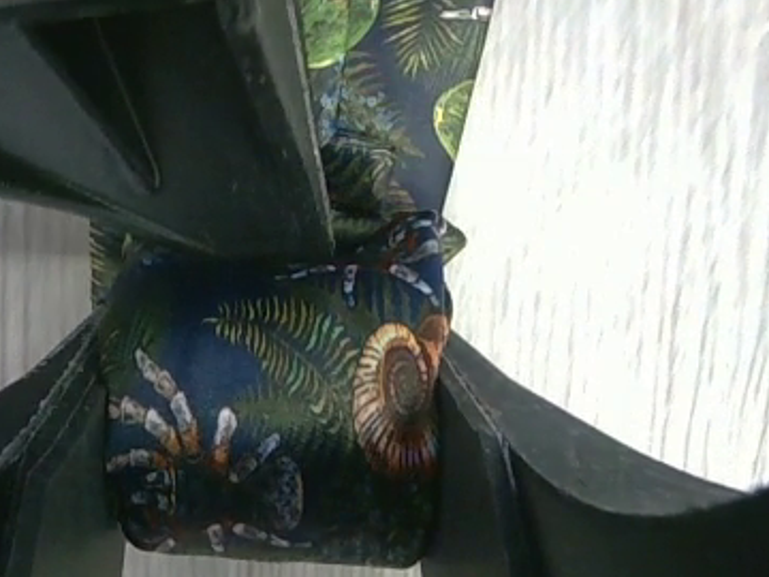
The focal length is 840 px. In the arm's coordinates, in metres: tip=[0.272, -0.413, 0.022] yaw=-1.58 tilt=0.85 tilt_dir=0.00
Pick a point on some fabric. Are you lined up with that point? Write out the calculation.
Fabric: at (248, 372)
Going straight down, the gripper lands at: (271, 329)
Error right in the image ≈ -0.002 m
Error up in the image ≈ 0.000 m
Image right, in the arm's axes = (cos(yaw), sin(yaw)) = (cos(-1.58), sin(-1.58)) = (-0.009, -1.000)
Image up, in the arm's axes = (-sin(yaw), cos(yaw)) = (1.000, -0.009)
Move = error right × image right + error up × image up = -0.002 × (-0.009, -1.000) + 0.000 × (1.000, -0.009) = (0.000, 0.002) m
Goal = tip + move = (0.272, -0.413) + (0.000, 0.002) = (0.272, -0.411) m
Length of the move = √(0.000² + 0.002²) = 0.002 m
Lined up (within 0.02 m)? 0.002 < 0.02, so yes
